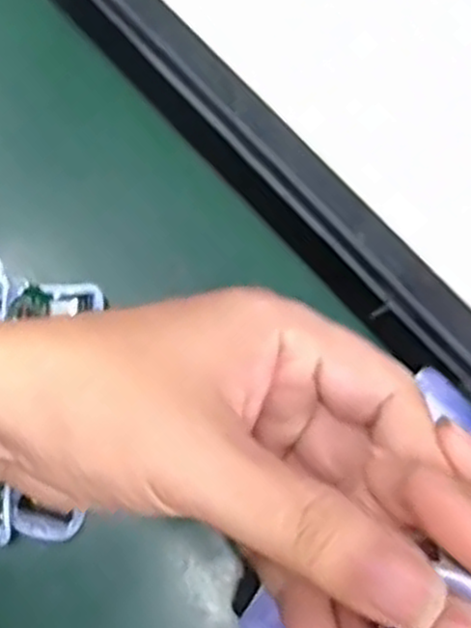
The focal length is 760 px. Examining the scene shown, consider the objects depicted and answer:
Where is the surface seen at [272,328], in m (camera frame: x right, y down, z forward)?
(0.010, 0.004, 0.235)

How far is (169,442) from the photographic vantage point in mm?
202

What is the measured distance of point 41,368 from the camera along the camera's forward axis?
22.3 cm

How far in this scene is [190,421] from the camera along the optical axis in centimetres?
20.2

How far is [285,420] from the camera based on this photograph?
0.24 metres

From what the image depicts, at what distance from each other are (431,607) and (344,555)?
0.02 metres

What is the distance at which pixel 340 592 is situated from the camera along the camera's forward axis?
0.655 ft

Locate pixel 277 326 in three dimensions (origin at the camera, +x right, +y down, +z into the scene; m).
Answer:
(0.012, 0.003, 0.235)

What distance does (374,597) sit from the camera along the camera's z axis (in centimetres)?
19.6

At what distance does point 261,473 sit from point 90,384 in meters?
0.05

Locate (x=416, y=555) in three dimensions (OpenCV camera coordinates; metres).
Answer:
(0.041, 0.055, 0.197)

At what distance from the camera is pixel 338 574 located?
199 millimetres

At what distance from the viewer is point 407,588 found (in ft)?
0.64

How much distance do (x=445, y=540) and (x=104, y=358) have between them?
98 mm

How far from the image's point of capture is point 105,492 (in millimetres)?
214
